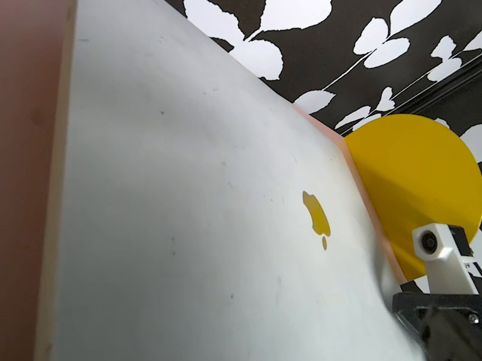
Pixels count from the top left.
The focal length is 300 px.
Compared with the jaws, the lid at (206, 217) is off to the left.
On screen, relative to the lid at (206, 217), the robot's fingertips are lower.
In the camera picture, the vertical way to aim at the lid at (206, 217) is up.
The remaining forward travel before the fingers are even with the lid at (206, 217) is 1.4 in.
